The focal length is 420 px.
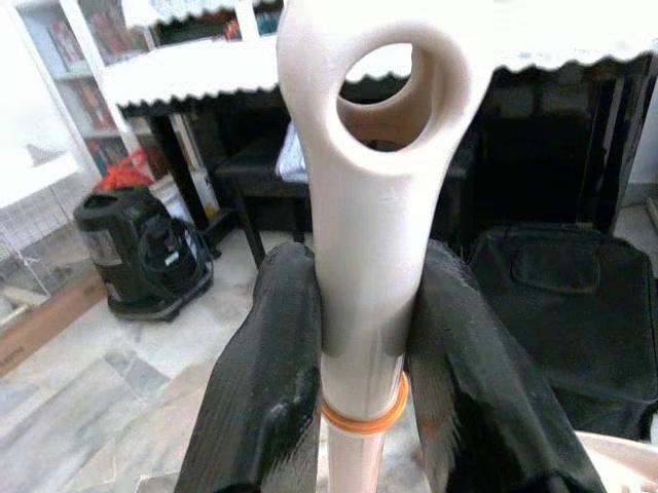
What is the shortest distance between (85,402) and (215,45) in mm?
984

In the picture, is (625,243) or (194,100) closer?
(625,243)

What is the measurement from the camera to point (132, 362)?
1190 mm

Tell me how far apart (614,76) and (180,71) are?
3.157ft

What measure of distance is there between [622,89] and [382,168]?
3.328 feet

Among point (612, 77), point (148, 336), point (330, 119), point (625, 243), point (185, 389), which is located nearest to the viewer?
point (330, 119)

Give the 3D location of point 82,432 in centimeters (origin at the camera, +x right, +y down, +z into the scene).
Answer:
(-60.3, 45.7, 101.5)

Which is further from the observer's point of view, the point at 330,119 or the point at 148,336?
the point at 148,336

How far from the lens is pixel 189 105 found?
3.691ft

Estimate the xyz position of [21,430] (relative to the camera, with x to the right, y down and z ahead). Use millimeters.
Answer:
(-779, 468, 1055)

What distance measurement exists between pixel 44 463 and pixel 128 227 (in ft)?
1.968

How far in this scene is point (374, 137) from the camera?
75 millimetres

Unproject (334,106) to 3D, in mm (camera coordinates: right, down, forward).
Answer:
(0, -20, 61)

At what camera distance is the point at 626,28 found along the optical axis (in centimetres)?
70.2

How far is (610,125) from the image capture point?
0.985 metres

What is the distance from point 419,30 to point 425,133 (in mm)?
15

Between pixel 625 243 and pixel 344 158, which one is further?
pixel 625 243

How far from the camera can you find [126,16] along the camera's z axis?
51.00 inches

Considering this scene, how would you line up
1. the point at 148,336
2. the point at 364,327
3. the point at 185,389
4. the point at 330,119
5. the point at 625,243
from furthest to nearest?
the point at 148,336, the point at 185,389, the point at 625,243, the point at 364,327, the point at 330,119

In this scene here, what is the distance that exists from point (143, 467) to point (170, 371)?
26.4 centimetres

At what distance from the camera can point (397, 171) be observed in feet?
0.204

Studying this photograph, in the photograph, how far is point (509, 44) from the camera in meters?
0.774

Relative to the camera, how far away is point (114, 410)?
1055 mm
